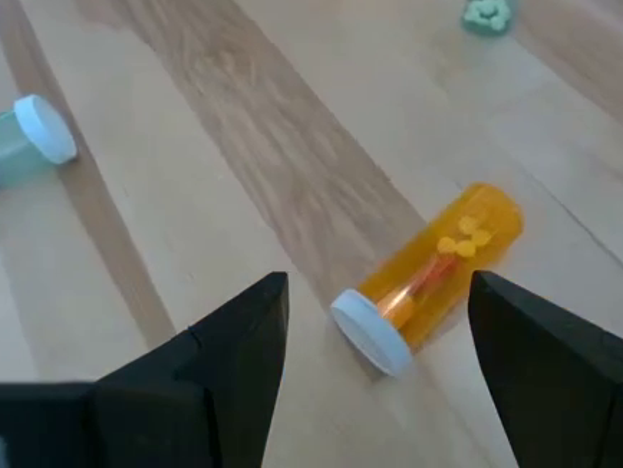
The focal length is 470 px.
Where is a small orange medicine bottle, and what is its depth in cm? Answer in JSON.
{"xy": [386, 315], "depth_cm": 13.3}
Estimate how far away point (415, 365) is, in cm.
14.3
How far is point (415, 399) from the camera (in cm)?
13.9
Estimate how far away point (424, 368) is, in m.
0.143
